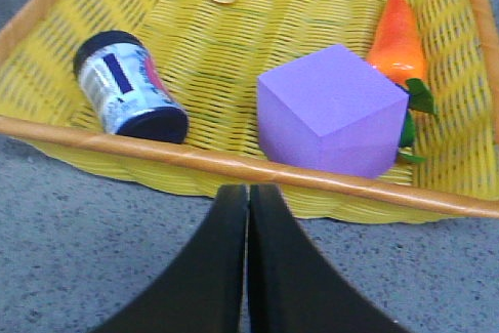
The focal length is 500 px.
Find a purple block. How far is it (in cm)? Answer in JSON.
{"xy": [331, 113], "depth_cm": 26.5}
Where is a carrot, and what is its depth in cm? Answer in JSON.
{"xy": [396, 54], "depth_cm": 33.5}
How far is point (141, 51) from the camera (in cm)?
31.6
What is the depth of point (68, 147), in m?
0.23
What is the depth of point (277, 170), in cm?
23.0
